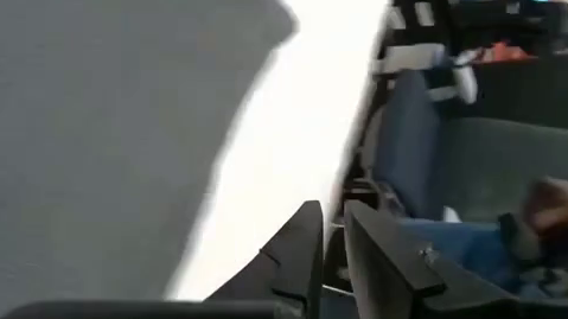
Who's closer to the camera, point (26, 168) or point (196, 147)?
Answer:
Point (26, 168)
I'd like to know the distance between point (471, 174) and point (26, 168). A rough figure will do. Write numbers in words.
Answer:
One hundred sixty-seven centimetres
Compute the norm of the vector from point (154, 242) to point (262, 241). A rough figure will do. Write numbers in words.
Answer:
Seven centimetres
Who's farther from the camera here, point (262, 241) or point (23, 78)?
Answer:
Point (262, 241)
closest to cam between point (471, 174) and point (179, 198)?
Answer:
Point (179, 198)
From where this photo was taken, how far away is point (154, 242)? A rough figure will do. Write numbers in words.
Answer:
Fifteen centimetres
